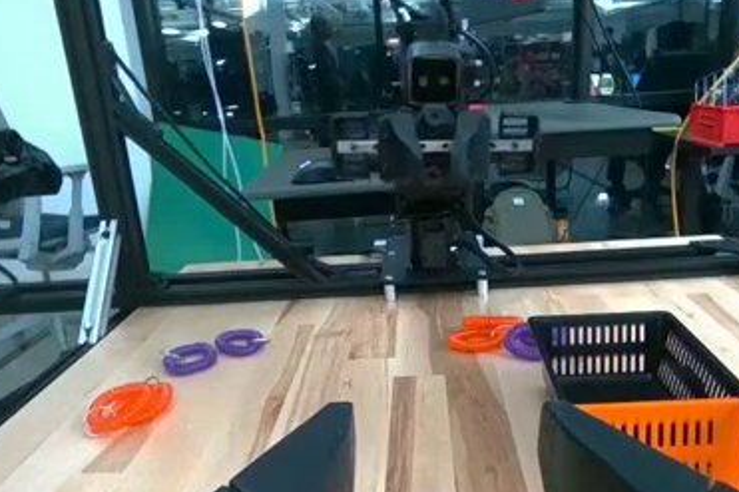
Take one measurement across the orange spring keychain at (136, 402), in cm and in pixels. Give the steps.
True size ≈ 6.9 cm
Endpoints: (86, 417), (172, 393)
Size in the image = √((172 − 86)² + (417 − 393)²) = 89 px
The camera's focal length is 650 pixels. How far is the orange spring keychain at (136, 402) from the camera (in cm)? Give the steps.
Distance = focal length × true size / size in the image = 650 × 6.9 / 89 = 50.4 cm
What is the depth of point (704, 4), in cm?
310.6
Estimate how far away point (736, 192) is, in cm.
258.7
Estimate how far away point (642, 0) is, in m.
3.148
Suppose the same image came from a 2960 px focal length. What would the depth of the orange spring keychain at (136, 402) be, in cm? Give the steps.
Distance = focal length × true size / size in the image = 2960 × 6.9 / 89 = 229.5 cm
